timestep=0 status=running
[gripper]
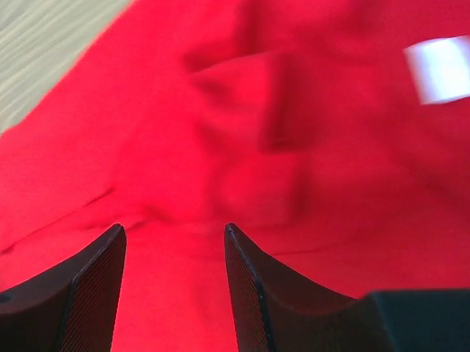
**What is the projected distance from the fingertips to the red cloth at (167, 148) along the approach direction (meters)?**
0.092 m.

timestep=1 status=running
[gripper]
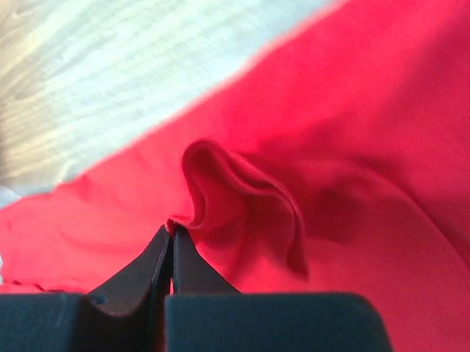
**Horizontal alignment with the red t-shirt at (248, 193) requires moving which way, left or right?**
Right.

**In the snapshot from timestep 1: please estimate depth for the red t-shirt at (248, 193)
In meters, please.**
0.172 m.

